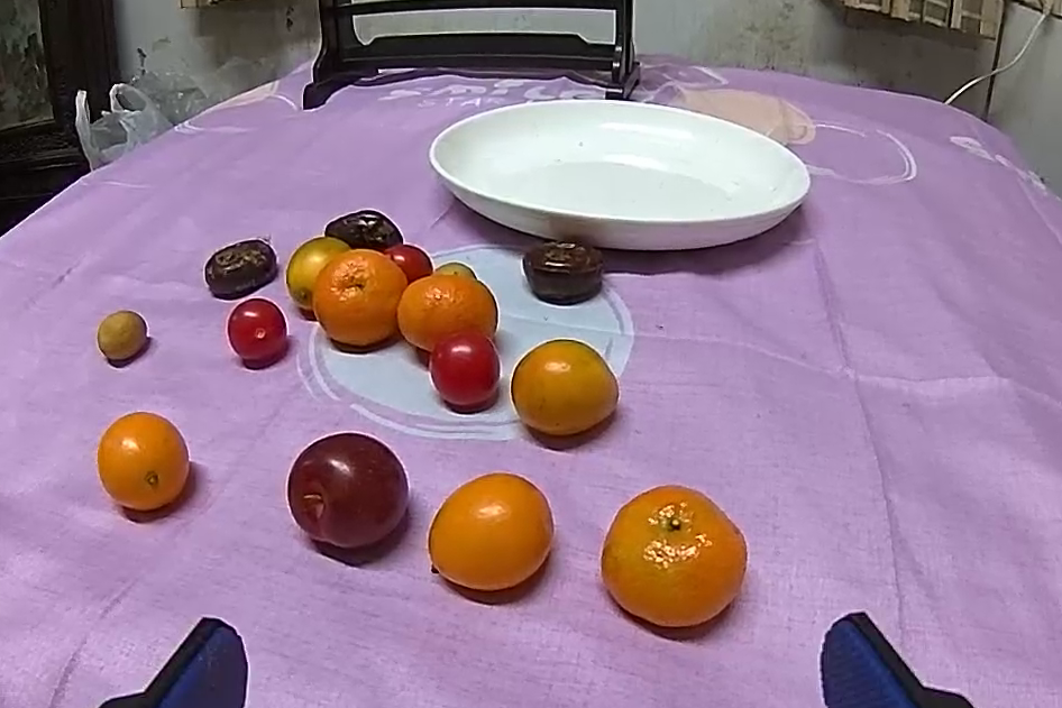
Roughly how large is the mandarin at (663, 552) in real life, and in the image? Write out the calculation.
True span ≈ 4.3 cm
Opposite edges: (613, 519), (735, 600)
Apparent span = √((735 − 613)² + (600 − 519)²) = 146 px
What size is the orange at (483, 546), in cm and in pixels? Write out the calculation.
True span ≈ 3.9 cm
Opposite edges: (453, 584), (533, 485)
Apparent span = √((533 − 453)² + (584 − 485)²) = 127 px
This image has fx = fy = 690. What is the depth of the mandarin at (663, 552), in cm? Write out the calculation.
Distance = focal length × true span / apparent span = 690 × 4.3 / 146 = 20.3 cm
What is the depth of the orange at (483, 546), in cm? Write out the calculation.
Distance = focal length × true span / apparent span = 690 × 3.9 / 127 = 21.2 cm
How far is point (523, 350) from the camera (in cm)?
31.8
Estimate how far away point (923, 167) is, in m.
0.508
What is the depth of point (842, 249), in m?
0.393
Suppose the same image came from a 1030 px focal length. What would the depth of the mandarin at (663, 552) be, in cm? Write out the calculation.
Distance = focal length × true span / apparent span = 1030 × 4.3 / 146 = 30.3 cm
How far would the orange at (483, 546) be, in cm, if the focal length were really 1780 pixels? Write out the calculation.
Distance = focal length × true span / apparent span = 1780 × 3.9 / 127 = 54.7 cm
